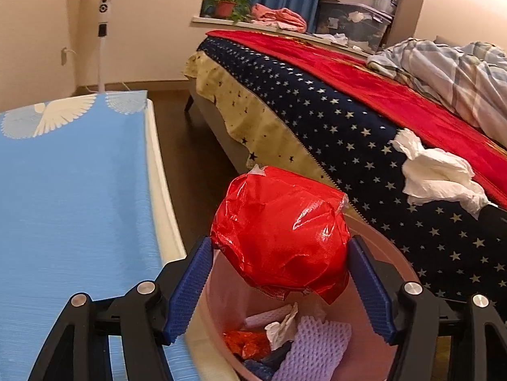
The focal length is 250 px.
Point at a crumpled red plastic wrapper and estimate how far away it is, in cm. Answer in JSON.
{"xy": [281, 230], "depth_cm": 10.9}
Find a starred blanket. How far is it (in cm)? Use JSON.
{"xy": [321, 105], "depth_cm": 37.9}
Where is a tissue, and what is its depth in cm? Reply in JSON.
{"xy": [438, 174], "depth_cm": 14.3}
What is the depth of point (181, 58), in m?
1.371
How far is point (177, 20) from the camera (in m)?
1.204
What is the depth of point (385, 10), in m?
1.961
